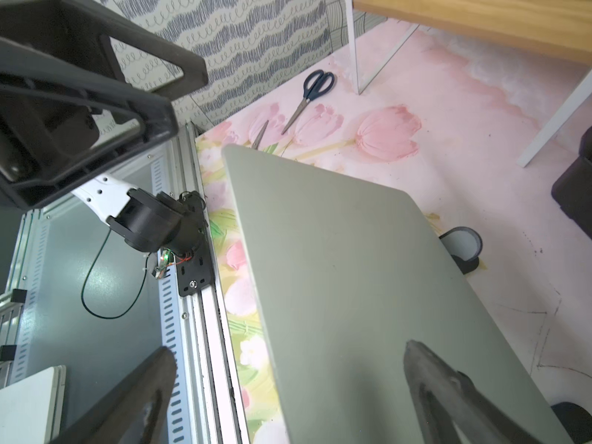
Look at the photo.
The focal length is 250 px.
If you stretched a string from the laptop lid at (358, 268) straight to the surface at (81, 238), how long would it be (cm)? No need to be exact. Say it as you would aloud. Seventy-two centimetres
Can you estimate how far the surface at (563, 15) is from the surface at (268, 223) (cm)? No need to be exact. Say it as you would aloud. Thirty-four centimetres
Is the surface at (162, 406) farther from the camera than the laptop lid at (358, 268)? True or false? False
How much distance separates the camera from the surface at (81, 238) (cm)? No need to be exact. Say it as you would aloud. Fifty-nine centimetres
